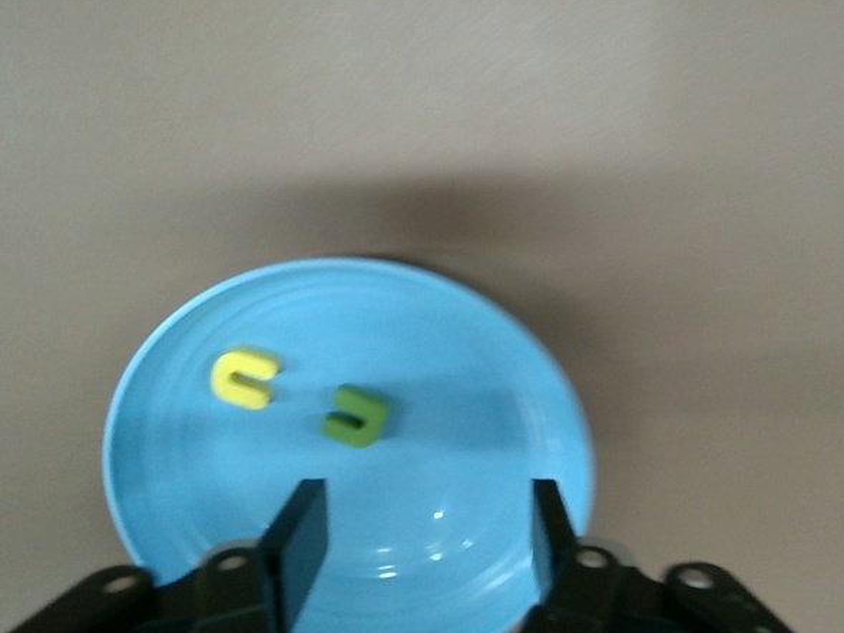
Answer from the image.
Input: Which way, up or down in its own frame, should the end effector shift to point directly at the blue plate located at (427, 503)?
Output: down
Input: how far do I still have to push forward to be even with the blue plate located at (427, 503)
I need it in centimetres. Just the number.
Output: 8.0
